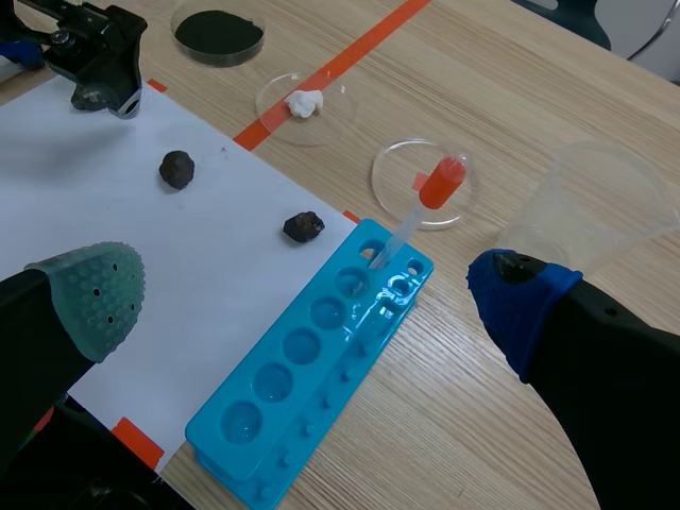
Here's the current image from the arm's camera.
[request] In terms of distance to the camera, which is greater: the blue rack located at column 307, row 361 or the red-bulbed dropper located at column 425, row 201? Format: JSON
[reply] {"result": "blue rack"}
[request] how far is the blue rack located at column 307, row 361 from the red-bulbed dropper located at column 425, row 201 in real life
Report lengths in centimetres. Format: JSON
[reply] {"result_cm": 9.9}
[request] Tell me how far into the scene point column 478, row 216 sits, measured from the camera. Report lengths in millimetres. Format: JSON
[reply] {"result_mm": 351}
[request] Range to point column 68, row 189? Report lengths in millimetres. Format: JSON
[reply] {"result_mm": 312}
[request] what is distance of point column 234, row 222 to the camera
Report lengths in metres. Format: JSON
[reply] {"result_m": 0.318}
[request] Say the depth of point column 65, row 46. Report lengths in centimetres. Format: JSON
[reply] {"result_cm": 26.0}
